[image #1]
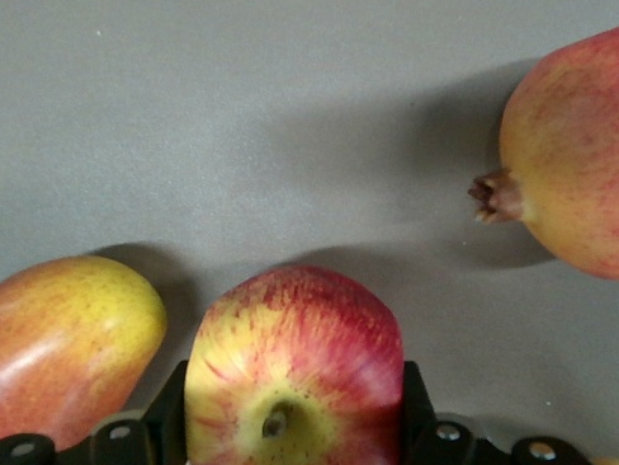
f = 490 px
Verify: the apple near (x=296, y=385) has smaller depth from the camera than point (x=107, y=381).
Yes
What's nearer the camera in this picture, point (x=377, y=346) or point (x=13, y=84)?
Point (x=377, y=346)
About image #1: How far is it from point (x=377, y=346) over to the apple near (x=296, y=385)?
About 2.4 centimetres
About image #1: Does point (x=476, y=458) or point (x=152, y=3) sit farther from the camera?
Point (x=152, y=3)
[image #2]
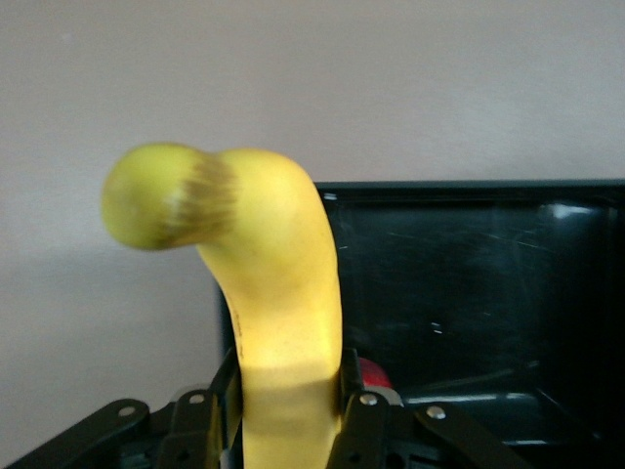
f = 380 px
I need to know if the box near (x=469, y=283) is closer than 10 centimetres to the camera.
No
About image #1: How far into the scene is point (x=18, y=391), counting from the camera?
About 15.5 centimetres
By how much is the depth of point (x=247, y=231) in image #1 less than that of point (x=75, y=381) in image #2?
13.2 centimetres
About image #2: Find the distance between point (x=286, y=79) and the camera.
About 30.2 centimetres
